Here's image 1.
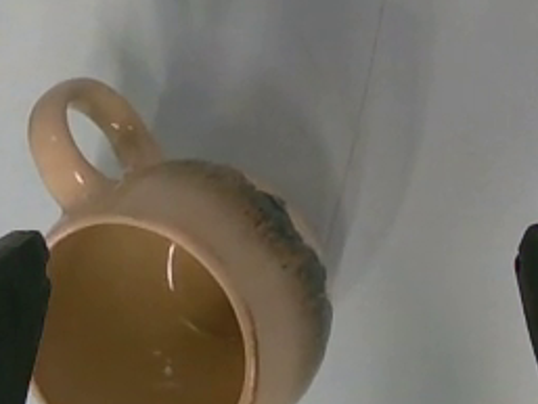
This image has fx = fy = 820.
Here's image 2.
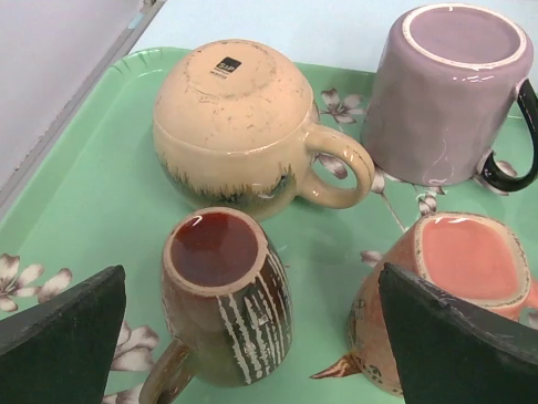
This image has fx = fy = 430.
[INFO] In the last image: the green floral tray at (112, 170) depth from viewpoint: 12.3 in
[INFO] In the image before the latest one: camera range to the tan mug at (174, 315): 12.7 in
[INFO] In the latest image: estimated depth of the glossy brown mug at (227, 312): 6.5 in
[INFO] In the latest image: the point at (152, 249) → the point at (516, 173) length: 10.0 in
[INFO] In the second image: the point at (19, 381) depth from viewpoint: 3.2 in
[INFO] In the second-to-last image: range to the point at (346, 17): 11.9 in
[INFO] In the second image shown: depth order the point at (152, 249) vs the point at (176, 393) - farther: the point at (152, 249)
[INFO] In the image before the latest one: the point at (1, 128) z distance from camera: 14.2 in
